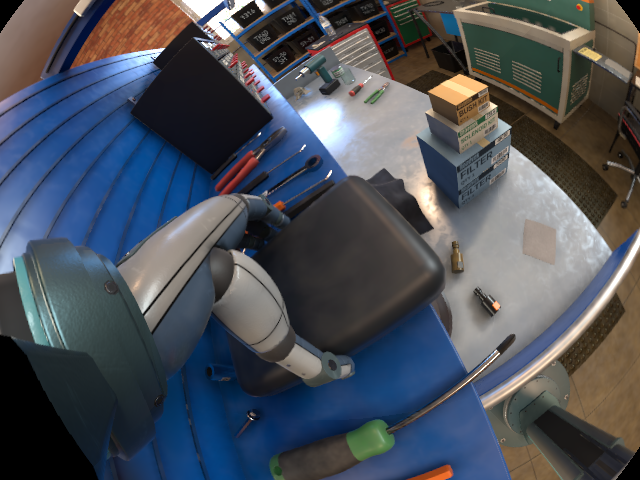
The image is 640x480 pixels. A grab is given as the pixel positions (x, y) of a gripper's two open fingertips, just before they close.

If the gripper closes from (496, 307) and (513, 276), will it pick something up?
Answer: No

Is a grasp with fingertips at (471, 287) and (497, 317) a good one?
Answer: Yes

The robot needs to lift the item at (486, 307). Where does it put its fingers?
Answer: [[477, 309], [493, 293]]

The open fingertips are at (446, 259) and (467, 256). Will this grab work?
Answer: Yes

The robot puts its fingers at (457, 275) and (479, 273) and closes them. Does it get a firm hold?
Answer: No

